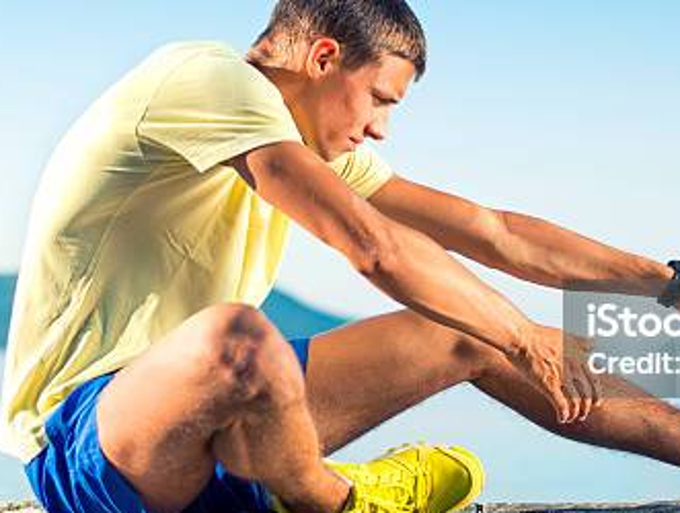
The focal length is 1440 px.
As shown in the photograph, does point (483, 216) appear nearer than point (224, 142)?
No

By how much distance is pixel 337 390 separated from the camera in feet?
7.75

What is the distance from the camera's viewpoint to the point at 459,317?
6.85ft

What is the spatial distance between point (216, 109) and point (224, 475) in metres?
0.56

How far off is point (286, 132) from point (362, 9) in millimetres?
381

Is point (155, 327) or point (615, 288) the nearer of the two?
point (155, 327)

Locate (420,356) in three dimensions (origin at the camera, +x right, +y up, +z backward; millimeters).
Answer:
(131, -162, -2353)

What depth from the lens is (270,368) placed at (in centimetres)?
198

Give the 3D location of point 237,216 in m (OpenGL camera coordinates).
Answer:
(-0.16, 0.06, -2.31)

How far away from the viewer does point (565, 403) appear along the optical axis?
2.11m

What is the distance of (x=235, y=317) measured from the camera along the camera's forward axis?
6.45 ft

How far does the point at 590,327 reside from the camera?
2694mm

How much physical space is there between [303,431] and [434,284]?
28 centimetres

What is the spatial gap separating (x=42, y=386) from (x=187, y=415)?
0.35m

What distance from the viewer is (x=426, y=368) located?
93.0 inches

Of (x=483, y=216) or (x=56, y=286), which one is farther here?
(x=483, y=216)

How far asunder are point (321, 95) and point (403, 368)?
1.55ft

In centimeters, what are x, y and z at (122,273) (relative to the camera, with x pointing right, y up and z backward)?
(-33, -3, -222)

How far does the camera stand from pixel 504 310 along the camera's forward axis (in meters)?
2.08

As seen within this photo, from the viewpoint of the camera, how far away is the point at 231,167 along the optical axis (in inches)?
84.8

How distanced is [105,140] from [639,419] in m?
0.99
